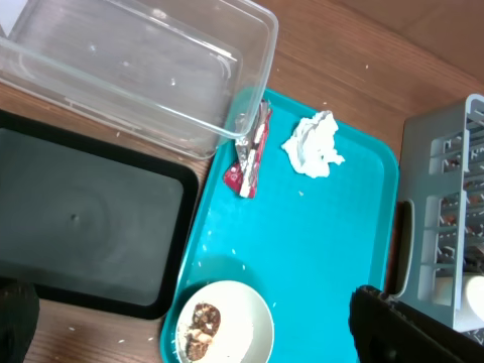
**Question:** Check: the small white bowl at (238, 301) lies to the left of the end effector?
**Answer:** Nope.

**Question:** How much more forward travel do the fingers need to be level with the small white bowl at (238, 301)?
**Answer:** 23.2 cm from the fingertips.

